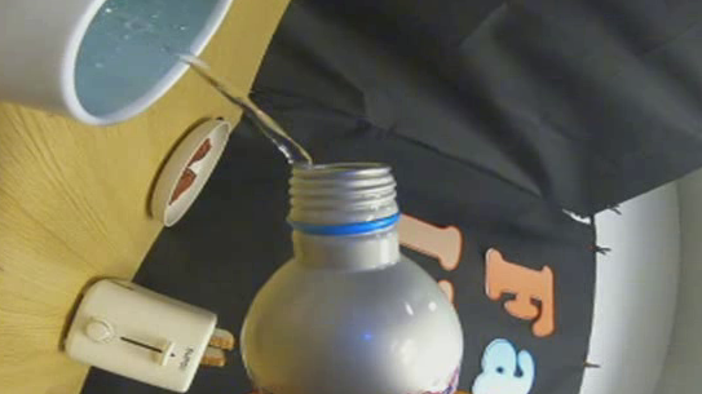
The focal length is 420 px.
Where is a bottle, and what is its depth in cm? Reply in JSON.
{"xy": [349, 323], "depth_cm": 10.3}
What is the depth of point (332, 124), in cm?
101.1
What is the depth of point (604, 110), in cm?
81.7
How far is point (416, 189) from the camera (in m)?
1.063
